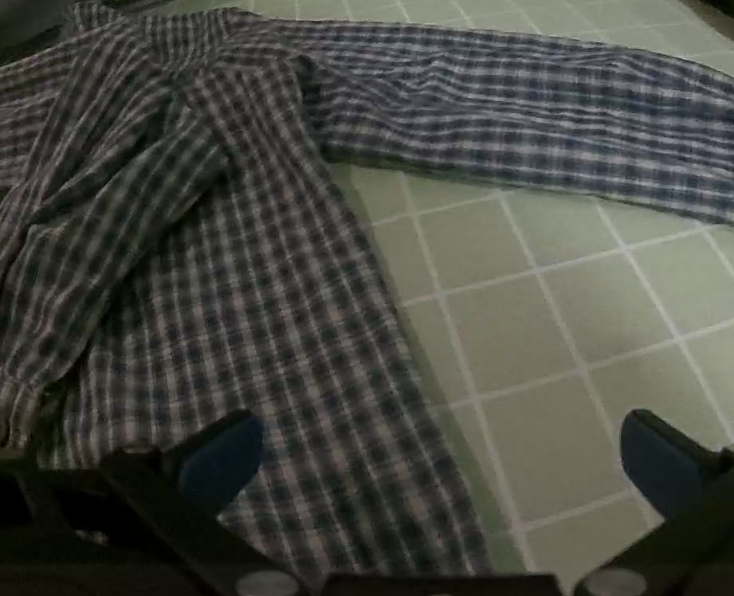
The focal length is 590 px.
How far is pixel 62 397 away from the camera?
21.5 centimetres

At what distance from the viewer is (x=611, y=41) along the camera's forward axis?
32.8 cm

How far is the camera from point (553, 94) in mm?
285

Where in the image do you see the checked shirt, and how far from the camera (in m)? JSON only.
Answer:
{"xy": [178, 211], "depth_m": 0.265}

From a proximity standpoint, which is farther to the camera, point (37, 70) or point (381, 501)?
point (37, 70)

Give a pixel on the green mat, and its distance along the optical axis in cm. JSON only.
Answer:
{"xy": [712, 354], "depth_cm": 18.2}

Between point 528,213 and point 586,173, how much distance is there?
32mm

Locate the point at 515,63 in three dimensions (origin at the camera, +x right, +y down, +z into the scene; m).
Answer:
(0.079, -0.129, 0.300)

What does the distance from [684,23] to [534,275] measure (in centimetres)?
26.7

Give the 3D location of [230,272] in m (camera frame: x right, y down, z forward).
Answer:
(-0.058, -0.010, 0.246)

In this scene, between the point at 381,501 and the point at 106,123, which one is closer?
the point at 381,501

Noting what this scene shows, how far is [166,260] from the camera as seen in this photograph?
0.846 feet

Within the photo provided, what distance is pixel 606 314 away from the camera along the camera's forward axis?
0.662 feet

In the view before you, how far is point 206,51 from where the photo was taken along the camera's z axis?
371 millimetres

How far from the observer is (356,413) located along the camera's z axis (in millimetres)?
189

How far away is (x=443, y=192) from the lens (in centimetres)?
25.8

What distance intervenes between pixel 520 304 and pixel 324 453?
0.09 meters

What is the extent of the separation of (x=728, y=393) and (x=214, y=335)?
189 mm

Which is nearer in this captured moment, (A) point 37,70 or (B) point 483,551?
(B) point 483,551
